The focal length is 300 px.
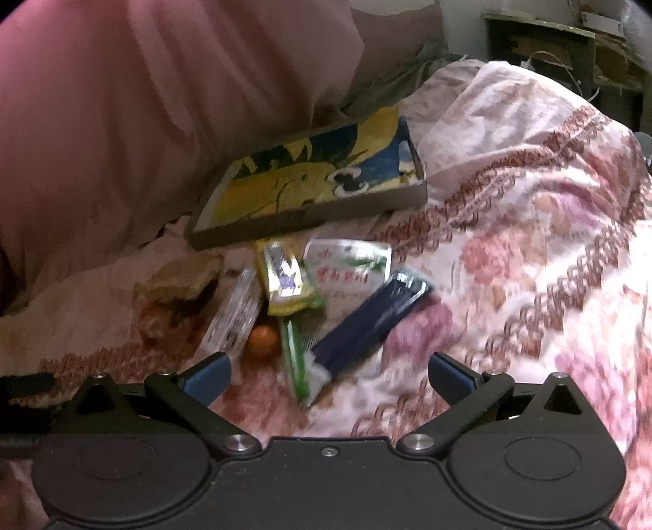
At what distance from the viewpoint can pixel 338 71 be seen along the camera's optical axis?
0.457 metres

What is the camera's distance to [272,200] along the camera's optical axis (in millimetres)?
467

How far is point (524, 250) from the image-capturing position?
310 mm

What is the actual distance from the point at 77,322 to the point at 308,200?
15.54 inches

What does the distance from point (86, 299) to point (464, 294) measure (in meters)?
0.515

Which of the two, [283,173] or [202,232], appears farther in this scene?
[283,173]

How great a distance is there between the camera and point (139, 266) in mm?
387

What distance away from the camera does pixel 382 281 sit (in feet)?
1.020

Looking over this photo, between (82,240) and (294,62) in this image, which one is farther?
(82,240)

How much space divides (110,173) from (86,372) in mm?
404

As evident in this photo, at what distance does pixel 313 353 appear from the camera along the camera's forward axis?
0.272m

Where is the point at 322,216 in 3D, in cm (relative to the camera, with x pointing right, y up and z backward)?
(-1.0, 8.3, -38.1)

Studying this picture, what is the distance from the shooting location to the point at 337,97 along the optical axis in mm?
522

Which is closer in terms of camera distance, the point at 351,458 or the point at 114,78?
the point at 351,458

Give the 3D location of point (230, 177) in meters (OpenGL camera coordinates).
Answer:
(-0.200, 0.208, -0.567)

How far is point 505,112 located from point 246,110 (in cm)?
47.2

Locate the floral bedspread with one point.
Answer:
(530, 228)

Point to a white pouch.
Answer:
(351, 269)

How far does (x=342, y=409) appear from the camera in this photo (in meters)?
0.245
